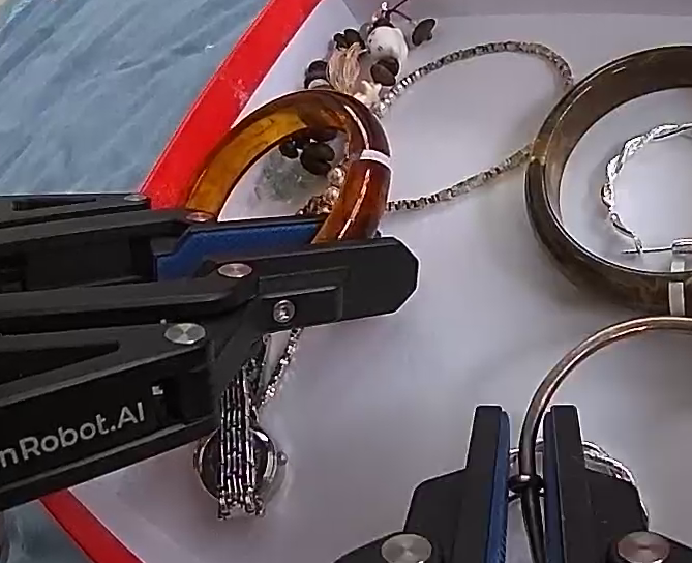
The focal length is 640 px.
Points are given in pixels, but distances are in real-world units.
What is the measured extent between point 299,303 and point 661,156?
9.2cm

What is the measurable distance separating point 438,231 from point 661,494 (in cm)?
9.0

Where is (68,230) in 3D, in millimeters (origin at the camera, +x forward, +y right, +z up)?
(146, -69, 11)

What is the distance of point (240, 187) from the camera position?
8.53 inches

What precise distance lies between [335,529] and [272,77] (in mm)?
151

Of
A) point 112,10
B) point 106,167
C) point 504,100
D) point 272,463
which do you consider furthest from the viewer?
point 112,10

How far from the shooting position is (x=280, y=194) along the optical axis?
0.208 meters

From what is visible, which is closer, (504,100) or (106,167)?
(504,100)

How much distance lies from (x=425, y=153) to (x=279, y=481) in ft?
0.330

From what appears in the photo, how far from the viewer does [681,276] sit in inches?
4.50

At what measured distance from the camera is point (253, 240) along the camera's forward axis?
158 millimetres

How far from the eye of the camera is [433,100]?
0.194 m

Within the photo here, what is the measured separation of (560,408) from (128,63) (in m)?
0.321

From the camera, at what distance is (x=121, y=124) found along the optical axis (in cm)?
30.0

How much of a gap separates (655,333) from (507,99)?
88 millimetres

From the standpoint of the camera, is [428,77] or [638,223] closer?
[638,223]

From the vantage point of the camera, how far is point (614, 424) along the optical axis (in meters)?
0.117

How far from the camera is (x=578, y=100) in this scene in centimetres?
15.2

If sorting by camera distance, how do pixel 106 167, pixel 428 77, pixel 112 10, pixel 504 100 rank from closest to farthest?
pixel 504 100, pixel 428 77, pixel 106 167, pixel 112 10

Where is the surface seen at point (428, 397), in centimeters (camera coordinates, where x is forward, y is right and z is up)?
(14.4, 1.8, -2.7)

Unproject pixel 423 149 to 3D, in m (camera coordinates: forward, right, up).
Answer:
(0.186, 0.022, 0.039)

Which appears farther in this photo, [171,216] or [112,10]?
[112,10]

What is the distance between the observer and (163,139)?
266 mm
